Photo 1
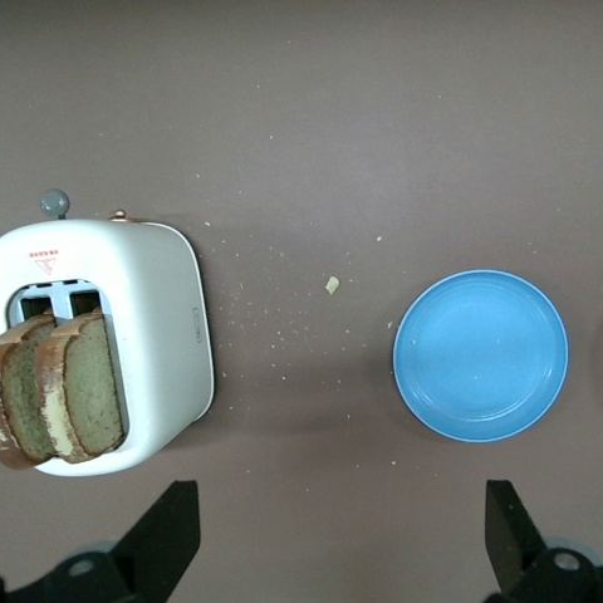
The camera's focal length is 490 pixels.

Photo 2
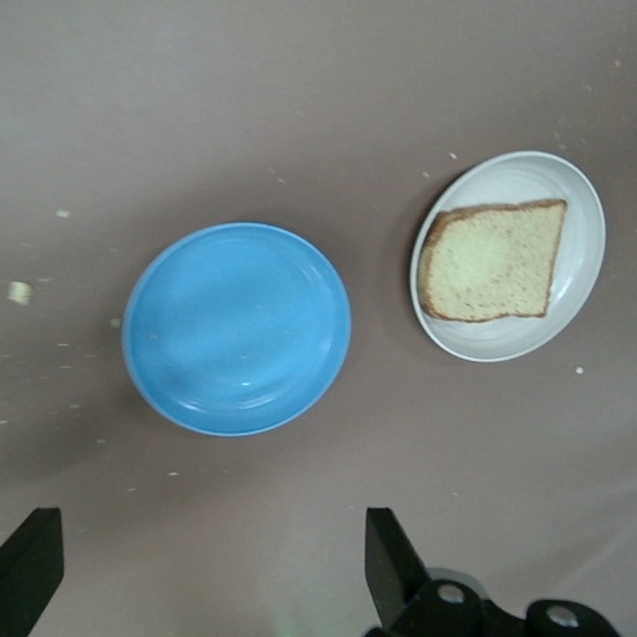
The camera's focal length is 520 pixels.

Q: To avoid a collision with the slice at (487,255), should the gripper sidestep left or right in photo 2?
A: left
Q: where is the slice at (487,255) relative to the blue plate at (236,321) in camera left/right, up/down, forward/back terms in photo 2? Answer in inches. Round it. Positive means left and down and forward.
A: (-9, -2, 0)
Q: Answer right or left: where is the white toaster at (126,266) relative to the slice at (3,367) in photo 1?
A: right
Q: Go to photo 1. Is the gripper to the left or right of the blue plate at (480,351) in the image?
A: left
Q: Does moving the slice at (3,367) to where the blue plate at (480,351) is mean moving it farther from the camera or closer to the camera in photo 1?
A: farther
